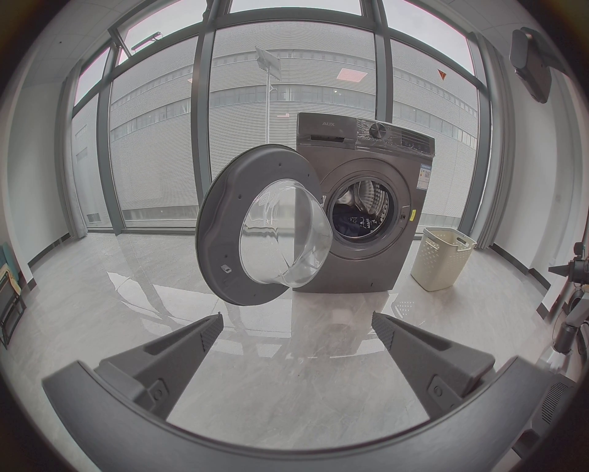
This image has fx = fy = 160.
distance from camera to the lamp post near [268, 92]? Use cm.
It's 98.8 cm away.
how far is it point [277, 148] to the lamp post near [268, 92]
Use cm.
approx 114.5 cm
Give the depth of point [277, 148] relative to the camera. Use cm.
I'd estimate 33.8 cm.
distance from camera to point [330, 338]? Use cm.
Roughly 60.2 cm from the viewpoint.
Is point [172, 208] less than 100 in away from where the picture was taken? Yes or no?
Yes.
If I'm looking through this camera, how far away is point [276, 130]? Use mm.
1130 mm.
